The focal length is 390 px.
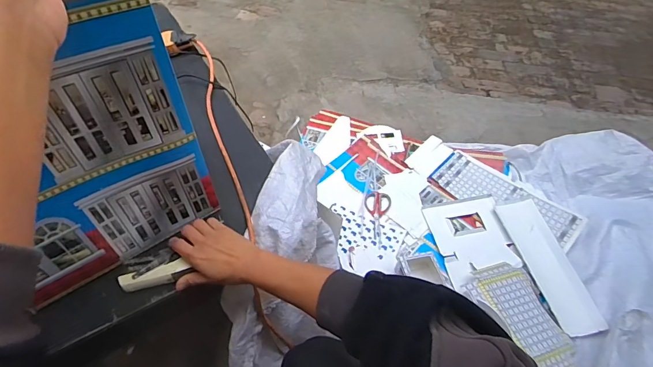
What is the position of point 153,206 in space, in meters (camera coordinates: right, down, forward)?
(-0.258, 0.035, 0.586)

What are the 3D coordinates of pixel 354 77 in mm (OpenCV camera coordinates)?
(116, -440, 1638)

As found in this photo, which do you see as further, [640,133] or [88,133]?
[640,133]

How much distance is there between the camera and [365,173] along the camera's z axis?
129.8 cm

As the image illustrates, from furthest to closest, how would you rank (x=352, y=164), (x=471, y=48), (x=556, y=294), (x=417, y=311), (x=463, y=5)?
(x=463, y=5) → (x=471, y=48) → (x=352, y=164) → (x=556, y=294) → (x=417, y=311)

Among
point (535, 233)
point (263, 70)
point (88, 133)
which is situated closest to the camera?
point (88, 133)

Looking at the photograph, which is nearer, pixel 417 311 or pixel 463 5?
pixel 417 311

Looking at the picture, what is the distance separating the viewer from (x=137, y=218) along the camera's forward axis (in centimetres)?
58.1

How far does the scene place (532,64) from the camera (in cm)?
173.9

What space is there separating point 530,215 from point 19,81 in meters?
1.212

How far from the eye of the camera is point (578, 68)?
1.661m

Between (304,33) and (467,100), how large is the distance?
0.821 meters

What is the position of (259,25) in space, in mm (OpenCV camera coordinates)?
(-315, -746, 1863)

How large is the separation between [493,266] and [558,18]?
1689 millimetres

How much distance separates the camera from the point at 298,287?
49.6 cm

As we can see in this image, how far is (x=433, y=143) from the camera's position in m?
1.364

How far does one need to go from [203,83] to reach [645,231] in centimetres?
119.1

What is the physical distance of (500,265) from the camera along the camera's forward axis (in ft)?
3.484

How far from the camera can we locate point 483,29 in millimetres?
2013

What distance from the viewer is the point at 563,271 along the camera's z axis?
1.047 metres

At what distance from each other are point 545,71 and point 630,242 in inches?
35.58

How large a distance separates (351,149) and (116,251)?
0.897 meters

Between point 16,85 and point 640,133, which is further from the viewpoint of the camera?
point 640,133
